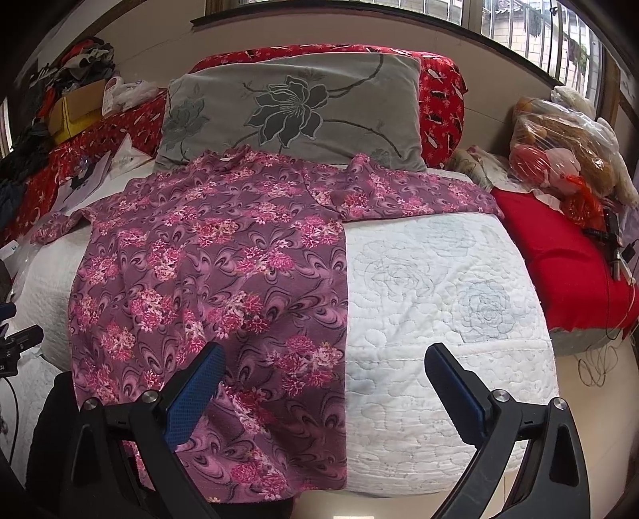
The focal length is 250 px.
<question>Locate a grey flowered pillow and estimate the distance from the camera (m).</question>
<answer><296, 112>, 0.426 metres</answer>
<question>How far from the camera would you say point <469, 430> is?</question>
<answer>~0.060 metres</answer>
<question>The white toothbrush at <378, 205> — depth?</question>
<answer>not in this picture</answer>
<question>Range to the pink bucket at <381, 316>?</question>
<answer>not in the image</answer>
